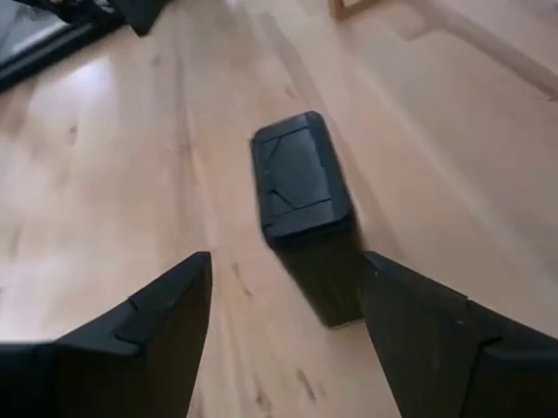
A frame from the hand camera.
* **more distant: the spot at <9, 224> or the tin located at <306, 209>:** the spot at <9, 224>
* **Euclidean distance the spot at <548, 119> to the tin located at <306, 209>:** 169 mm
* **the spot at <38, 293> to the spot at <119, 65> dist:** 306 mm
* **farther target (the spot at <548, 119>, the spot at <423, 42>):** the spot at <423, 42>
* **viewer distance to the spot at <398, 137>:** 236 mm
